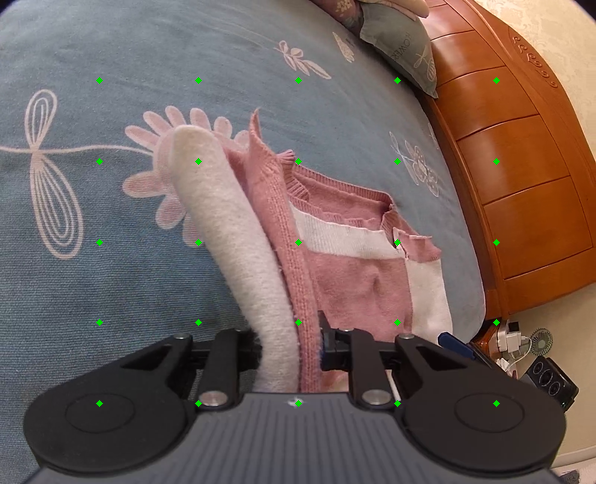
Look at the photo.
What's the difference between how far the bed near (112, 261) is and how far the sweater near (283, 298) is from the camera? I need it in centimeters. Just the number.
4.3
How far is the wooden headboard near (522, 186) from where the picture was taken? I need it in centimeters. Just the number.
68.1
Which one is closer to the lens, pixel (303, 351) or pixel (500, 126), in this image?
pixel (303, 351)
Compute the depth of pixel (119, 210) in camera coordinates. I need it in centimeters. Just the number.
15.7
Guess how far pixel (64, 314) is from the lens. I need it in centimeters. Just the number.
11.7
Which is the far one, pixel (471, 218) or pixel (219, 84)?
pixel (471, 218)
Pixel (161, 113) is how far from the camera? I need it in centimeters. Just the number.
19.8
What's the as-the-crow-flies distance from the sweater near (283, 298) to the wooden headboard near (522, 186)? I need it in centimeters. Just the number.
98.8
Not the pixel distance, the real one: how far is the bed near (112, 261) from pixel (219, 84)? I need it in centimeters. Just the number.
21.8
